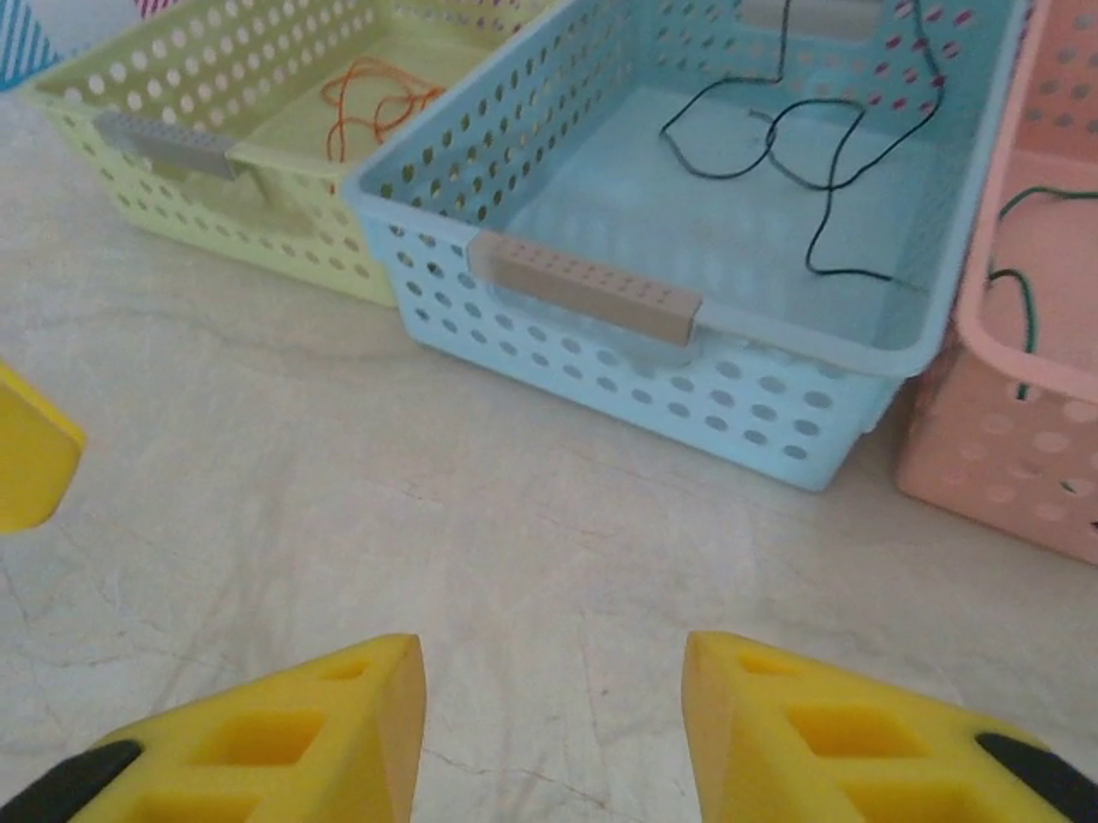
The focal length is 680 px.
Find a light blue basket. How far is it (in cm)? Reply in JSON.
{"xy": [542, 153], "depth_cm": 37.1}
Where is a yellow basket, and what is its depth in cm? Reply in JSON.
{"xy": [211, 93], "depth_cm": 41.1}
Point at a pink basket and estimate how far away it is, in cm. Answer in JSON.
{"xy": [1001, 450], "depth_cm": 20.6}
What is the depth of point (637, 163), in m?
0.394
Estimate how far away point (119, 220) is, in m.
0.394
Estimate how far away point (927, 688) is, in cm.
20.7
